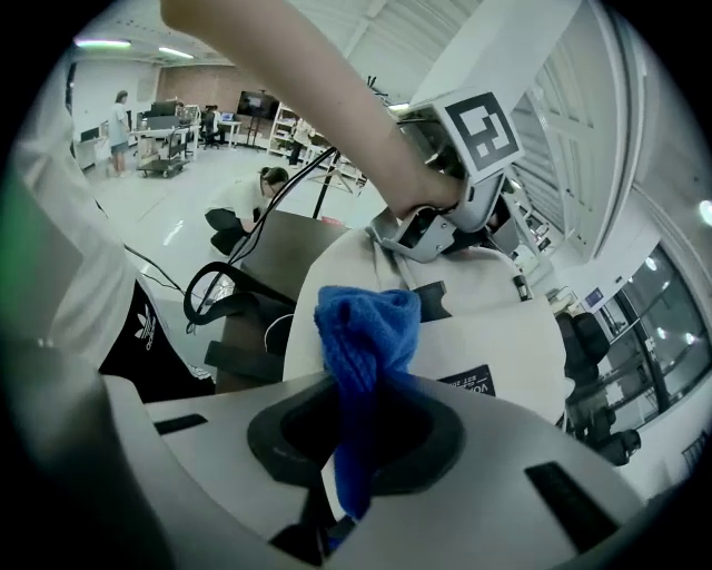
The distance of the cloth near (x=367, y=328) from the spot at pixel (x=284, y=226) is about 0.301 meters.
The distance of the spot at pixel (x=335, y=335) from the spot at pixel (x=289, y=317) is about 0.106 meters.
The distance of the spot at pixel (x=280, y=303) from the spot at pixel (x=364, y=360) is about 0.131 meters.
The distance of the spot at pixel (x=402, y=245) from the spot at pixel (x=241, y=300) is about 0.184 meters.
As for the spot at pixel (x=280, y=303) and the cloth near (x=367, y=328), the farther away is the spot at pixel (x=280, y=303).
The spot at pixel (x=284, y=226) sits deeper in the scene than the spot at pixel (x=364, y=360), by 0.215 meters.
